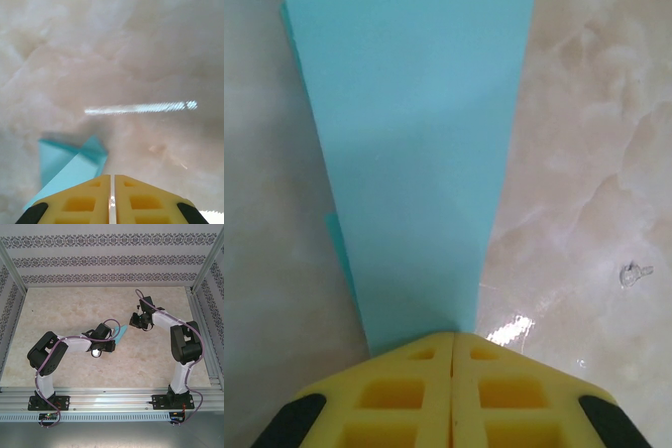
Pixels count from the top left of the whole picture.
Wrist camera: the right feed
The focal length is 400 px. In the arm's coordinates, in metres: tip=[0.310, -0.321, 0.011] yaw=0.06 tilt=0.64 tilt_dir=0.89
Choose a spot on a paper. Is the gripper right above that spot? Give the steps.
Paper: at (415, 145)
Spot straight below the gripper: (449, 352)
Gap right in the picture ≈ -0.011 m
Gap up in the picture ≈ 0.048 m
Picture right, in the arm's axes = (cos(yaw), sin(yaw)) = (cos(0.06), sin(0.06)) = (0.998, 0.060)
Picture up, in the arm's axes = (-sin(yaw), cos(yaw)) = (-0.060, 0.998)
Move = gap right × picture right + gap up × picture up = -0.011 × (0.998, 0.060) + 0.048 × (-0.060, 0.998) = (-0.014, 0.047) m
Target = tip + move = (0.310, -0.321) + (-0.014, 0.047) = (0.296, -0.274) m
Length of the move = √((-0.014)² + 0.047²) = 0.049 m
Lined up (within 0.02 m)? 0.049 ≥ 0.02, so no
